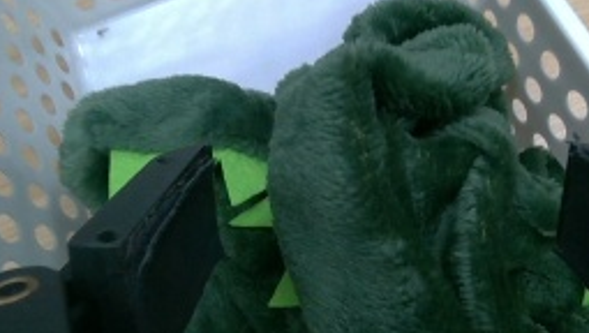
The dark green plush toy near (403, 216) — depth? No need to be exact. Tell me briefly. Looking through the camera, the dark green plush toy near (403, 216) is about 3 in away.
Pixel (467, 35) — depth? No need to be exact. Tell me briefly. Looking through the camera, pixel (467, 35) is about 5 in away.
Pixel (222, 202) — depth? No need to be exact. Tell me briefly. Looking through the camera, pixel (222, 202) is about 5 in away.
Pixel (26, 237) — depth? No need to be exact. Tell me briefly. Looking through the camera, pixel (26, 237) is about 6 in away.
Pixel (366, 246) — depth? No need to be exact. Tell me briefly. Looking through the camera, pixel (366, 246) is about 3 in away.
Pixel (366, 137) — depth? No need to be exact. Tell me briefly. Looking through the camera, pixel (366, 137) is about 4 in away.
